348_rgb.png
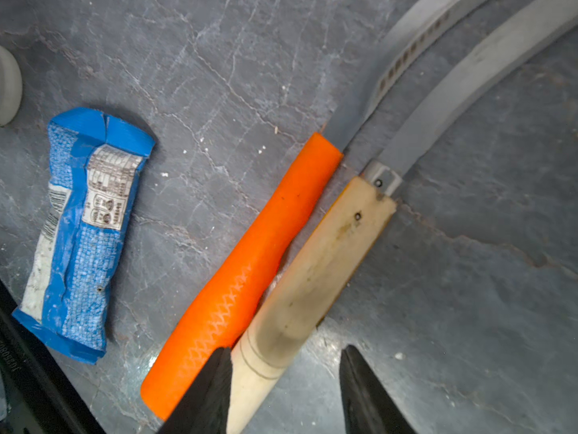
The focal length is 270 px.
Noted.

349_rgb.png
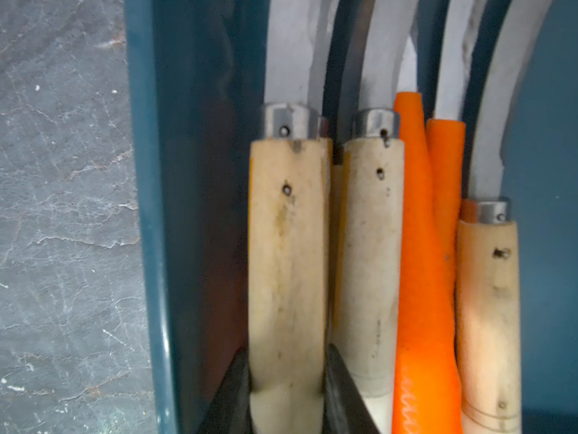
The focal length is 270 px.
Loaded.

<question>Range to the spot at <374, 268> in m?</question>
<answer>0.090</answer>
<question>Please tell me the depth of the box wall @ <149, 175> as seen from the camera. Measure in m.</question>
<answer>0.069</answer>
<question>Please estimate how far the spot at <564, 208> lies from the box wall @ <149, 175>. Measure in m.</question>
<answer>0.166</answer>
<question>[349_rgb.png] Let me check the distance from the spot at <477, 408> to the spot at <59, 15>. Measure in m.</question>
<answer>0.265</answer>
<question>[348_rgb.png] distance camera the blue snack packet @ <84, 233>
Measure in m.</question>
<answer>0.140</answer>
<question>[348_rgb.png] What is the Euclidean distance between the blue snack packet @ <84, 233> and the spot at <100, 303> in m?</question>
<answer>0.038</answer>
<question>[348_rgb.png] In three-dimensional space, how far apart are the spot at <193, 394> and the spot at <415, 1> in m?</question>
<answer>0.147</answer>
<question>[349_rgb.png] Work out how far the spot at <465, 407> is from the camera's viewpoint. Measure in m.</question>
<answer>0.121</answer>
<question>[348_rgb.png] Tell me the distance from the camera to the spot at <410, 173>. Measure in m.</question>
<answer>0.111</answer>
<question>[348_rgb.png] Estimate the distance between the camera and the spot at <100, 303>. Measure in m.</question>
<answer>0.150</answer>
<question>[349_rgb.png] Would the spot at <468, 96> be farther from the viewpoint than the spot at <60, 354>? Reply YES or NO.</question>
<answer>NO.</answer>
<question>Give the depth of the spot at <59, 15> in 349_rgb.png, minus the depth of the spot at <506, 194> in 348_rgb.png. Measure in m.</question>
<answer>0.033</answer>
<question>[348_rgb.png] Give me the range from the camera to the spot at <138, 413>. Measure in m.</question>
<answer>0.165</answer>
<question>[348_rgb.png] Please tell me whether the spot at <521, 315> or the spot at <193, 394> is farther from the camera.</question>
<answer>spot at <521, 315></answer>
